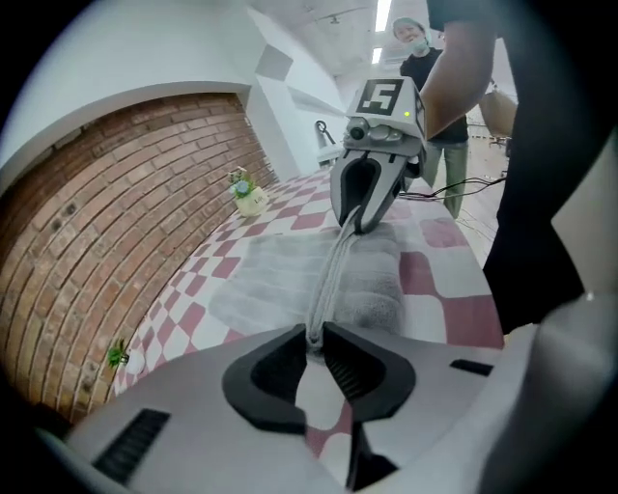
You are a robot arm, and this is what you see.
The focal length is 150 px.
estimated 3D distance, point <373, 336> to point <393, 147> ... 19 centimeters.
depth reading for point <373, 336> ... 8 centimeters.
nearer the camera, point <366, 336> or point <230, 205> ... Point <366, 336>.
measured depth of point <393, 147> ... 14 centimeters.
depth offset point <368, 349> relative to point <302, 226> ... -26 centimeters.
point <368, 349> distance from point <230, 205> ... 83 centimeters.
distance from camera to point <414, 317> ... 12 centimeters.
